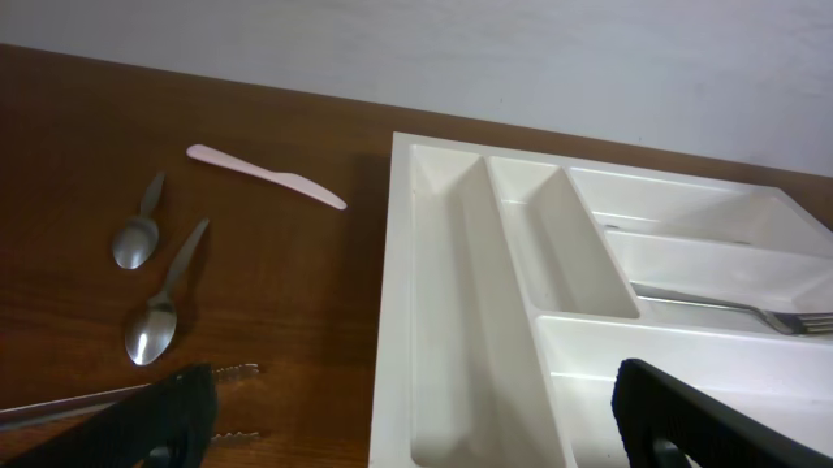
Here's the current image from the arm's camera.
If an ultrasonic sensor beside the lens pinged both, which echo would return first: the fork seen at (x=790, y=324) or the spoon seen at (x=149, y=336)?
The spoon
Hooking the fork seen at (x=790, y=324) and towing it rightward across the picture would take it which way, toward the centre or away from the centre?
Away from the centre
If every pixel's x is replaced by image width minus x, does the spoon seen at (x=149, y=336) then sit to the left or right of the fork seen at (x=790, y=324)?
Right
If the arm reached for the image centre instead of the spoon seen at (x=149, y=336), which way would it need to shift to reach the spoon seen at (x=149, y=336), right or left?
Left
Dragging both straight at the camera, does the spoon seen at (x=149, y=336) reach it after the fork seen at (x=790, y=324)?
No
